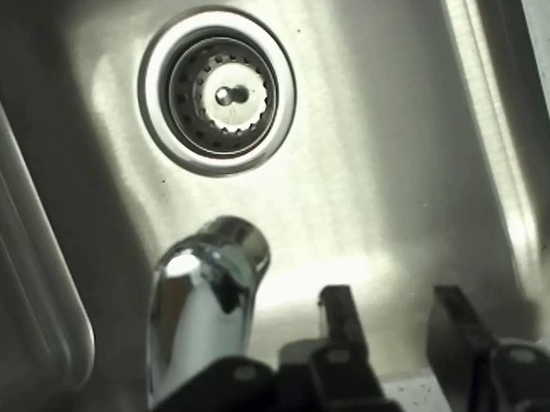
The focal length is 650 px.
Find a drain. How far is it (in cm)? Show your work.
Location: (217, 77)
Opposite edges: (208, 9), (226, 173)
Span in the image = sqrt((226 - 208)^2 + (173 - 9)^2) = 165 px
Physical span ≈ 11.5 cm
Distance from the camera = focal length * physical span / span in the image = 650 * 11.5 / 165 = 45.3 cm
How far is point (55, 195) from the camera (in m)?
0.504
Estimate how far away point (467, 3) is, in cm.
37.5
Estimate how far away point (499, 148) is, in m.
0.394
